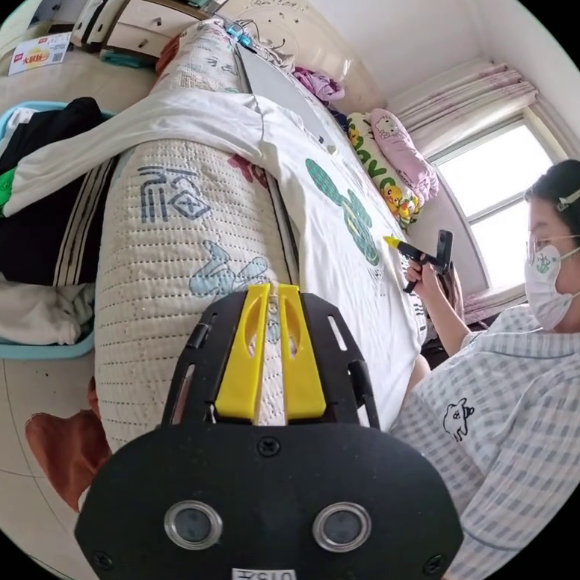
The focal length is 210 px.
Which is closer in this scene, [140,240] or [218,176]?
[140,240]

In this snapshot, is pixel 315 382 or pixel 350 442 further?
pixel 315 382

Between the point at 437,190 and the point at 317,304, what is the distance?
6.418 feet

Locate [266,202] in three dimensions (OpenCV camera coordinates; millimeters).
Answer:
(-29, -112, 251)

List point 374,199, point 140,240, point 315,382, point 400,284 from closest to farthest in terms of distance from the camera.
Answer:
point 315,382
point 140,240
point 400,284
point 374,199

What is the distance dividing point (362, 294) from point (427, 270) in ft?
0.97

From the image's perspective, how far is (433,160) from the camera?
165.4 centimetres

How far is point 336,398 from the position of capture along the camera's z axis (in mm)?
65

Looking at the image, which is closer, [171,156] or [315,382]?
[315,382]

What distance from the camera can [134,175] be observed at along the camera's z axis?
0.505ft

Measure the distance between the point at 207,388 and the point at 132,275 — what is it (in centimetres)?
12.0

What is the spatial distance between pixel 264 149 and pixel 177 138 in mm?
127

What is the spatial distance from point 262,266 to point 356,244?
0.876ft

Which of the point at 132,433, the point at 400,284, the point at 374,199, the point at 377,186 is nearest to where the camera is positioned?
the point at 132,433

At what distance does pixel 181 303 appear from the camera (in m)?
0.14

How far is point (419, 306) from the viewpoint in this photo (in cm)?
75.0

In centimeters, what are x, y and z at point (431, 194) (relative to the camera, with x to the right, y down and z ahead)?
(121.5, -78.7, 143.4)

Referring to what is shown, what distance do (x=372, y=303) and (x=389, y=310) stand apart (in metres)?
0.10

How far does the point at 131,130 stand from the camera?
16.1 cm

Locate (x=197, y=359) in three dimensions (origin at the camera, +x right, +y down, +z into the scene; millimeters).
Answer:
(-36, 28, 74)

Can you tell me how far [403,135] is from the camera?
1220 millimetres

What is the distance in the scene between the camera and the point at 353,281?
32.4 centimetres

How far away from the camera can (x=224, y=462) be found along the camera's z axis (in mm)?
42
